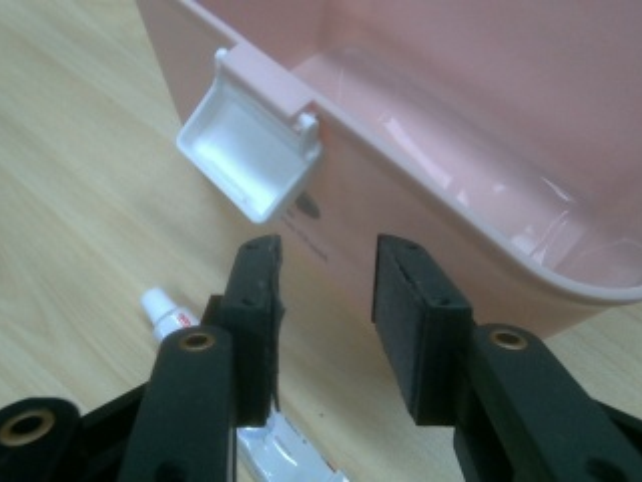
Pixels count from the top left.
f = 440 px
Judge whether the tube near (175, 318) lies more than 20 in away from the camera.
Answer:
No
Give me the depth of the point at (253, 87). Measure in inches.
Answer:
5.0
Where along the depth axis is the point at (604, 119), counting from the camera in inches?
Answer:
9.2
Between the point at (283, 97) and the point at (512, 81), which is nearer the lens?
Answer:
point at (283, 97)
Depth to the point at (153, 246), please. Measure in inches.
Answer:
9.5
